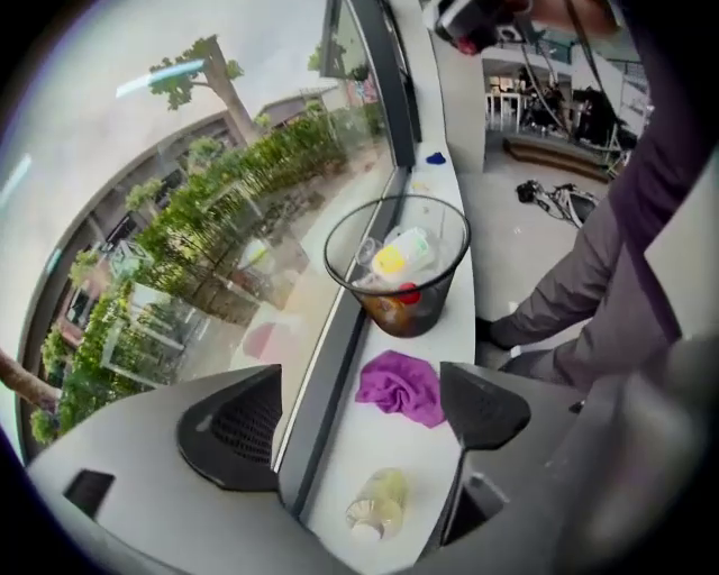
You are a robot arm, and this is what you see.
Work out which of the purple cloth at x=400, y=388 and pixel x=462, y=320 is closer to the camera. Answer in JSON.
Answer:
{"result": "purple cloth at x=400, y=388"}
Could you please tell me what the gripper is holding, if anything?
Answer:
The gripper doesn't appear to be holding anything.
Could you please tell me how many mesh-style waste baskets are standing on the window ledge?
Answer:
There is one basket on the window ledge.
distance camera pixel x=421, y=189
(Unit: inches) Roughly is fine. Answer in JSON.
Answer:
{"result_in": 27}
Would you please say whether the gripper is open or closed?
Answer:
The gripper is open, with a gap between its two fingers.
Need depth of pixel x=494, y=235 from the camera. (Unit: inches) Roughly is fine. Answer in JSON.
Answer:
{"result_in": 35}
